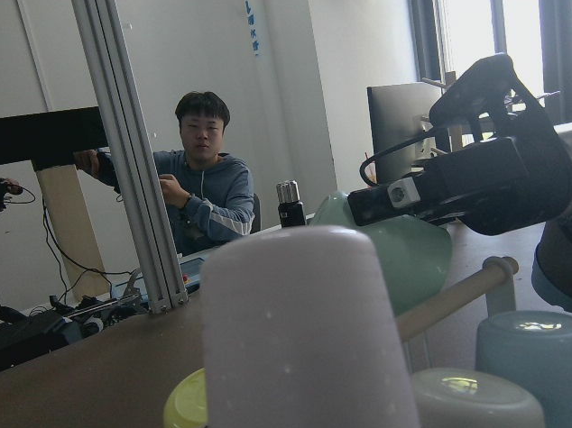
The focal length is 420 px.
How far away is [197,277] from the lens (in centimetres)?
115.0

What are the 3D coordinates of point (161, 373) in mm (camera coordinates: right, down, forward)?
(-163, 210, 550)

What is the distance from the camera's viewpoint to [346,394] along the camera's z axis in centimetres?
9.9

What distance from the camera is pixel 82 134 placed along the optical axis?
1.207 metres

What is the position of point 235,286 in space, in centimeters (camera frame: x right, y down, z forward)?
(-1.3, 1.9, 10.8)

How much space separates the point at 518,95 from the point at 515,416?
25.8 cm

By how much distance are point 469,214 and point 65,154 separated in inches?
45.99

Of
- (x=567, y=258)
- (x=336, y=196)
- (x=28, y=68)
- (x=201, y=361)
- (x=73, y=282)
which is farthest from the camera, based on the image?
(x=28, y=68)

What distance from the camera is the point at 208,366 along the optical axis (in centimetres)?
11.2

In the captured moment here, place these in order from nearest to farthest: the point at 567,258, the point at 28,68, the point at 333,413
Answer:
1. the point at 333,413
2. the point at 567,258
3. the point at 28,68

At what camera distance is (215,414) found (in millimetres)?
107

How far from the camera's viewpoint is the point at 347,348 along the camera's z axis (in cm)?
10.2

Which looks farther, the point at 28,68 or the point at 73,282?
the point at 28,68

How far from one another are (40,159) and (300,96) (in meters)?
1.782

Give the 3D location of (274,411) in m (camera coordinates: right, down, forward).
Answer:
(-0.003, 0.046, 0.098)

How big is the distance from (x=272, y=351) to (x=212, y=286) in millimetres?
24

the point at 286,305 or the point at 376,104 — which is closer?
the point at 286,305

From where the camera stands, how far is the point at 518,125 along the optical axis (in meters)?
0.325

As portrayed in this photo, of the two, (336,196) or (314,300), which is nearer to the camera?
(314,300)

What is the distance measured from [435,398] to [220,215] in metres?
1.394

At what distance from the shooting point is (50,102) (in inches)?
90.02

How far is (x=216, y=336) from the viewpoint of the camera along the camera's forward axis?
0.359ft

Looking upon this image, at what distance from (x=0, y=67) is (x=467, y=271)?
245.4cm
